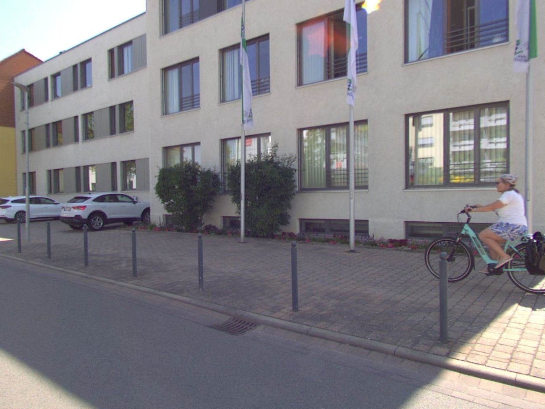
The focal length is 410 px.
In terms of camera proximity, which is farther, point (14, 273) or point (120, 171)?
point (120, 171)

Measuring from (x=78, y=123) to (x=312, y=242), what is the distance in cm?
2067

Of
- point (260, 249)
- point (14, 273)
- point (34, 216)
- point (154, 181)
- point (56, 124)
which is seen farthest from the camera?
point (56, 124)

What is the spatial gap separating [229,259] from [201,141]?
749cm

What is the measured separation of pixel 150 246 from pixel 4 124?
27108 mm

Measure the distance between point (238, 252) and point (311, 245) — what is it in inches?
80.1

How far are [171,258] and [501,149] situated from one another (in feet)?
27.3

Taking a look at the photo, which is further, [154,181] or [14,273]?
[154,181]

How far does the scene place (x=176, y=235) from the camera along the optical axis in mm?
14209

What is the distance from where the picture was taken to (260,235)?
40.6 ft

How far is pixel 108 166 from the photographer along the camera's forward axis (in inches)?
938

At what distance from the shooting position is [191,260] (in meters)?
9.25

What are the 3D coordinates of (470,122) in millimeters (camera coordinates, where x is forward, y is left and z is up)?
(10687, -4952, 2017)

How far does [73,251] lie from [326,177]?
7.68 metres

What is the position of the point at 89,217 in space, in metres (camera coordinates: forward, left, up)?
(16.17, 7.52, -0.53)

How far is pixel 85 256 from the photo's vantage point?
32.7 ft

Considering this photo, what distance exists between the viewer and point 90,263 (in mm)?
9055

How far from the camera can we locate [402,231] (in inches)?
441

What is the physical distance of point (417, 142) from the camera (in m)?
13.4

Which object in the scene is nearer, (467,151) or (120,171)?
(467,151)

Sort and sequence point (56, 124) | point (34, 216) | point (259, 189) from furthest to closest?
point (56, 124)
point (34, 216)
point (259, 189)

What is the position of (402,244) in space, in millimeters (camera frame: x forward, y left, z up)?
(10281, -3164, -952)

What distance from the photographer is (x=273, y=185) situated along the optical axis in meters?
11.7
